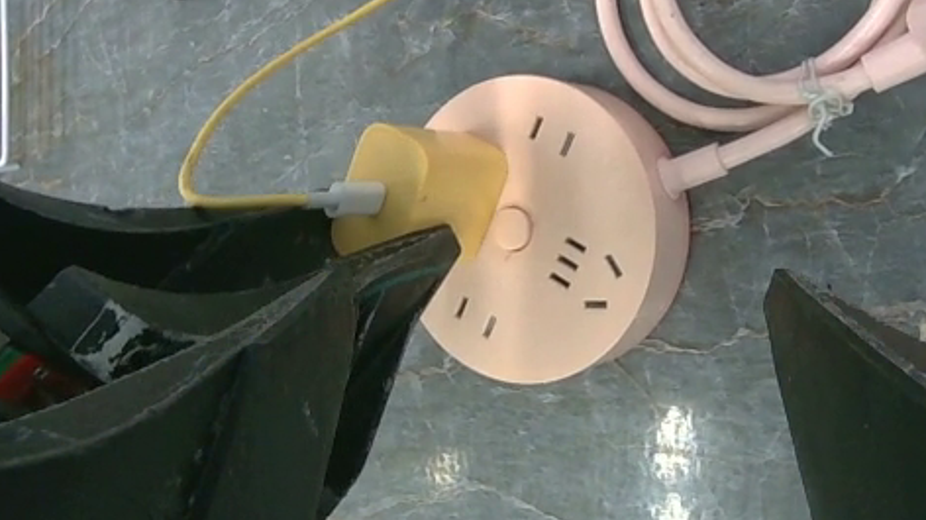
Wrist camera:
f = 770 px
**How far laterally do the gripper fingers have to travel to be aligned with the yellow plug?**
3.5 centimetres to the left

**Looking down the gripper's axis, how far ahead of the tips is the yellow plug?**
~6.5 centimetres

**would 3 centimetres of forward travel leave the gripper short of the socket at (x=571, y=277)**
Yep

